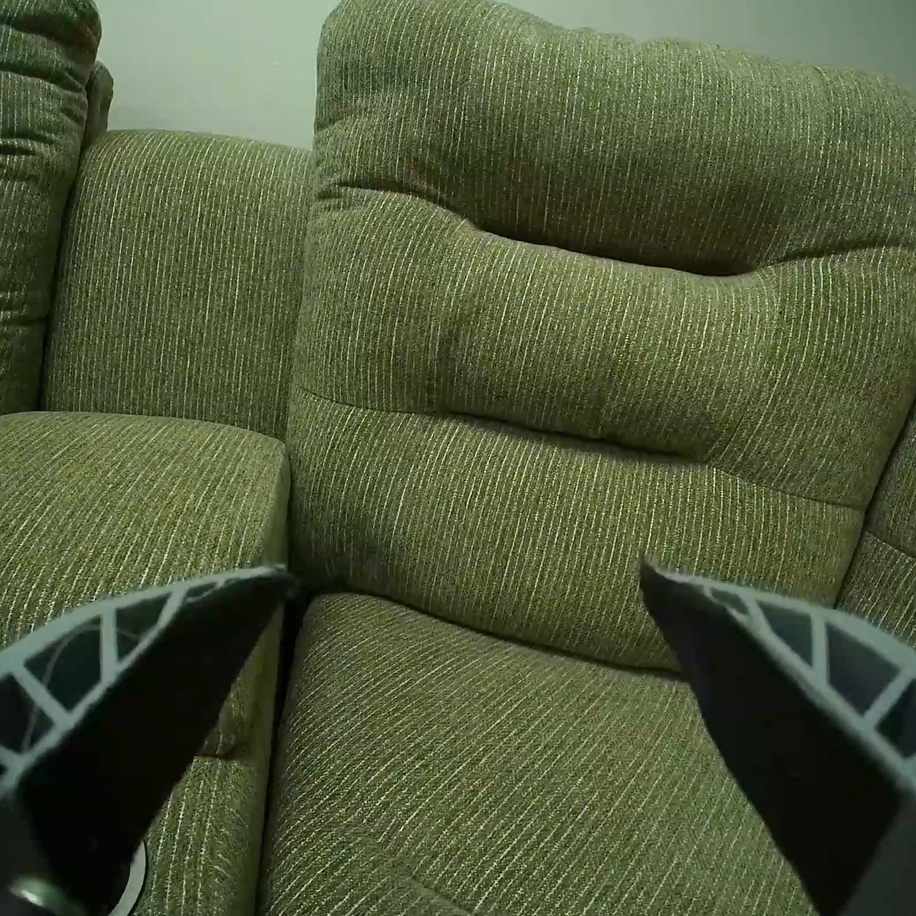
1. Does the backrest at column 620, row 302 measure wider than 100 centimetres across? True or false?
False.
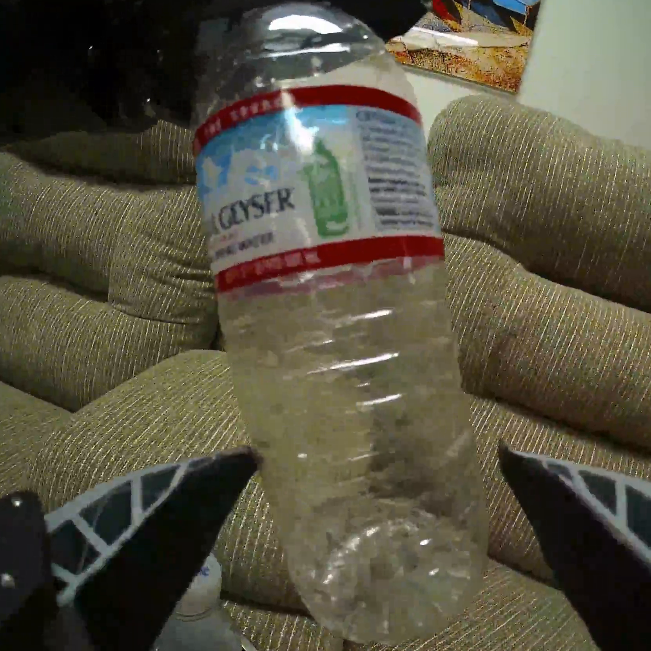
2. Does the red-banded pale label at column 314, row 176 measure wider than 8 centimetres across? True or false?
False.
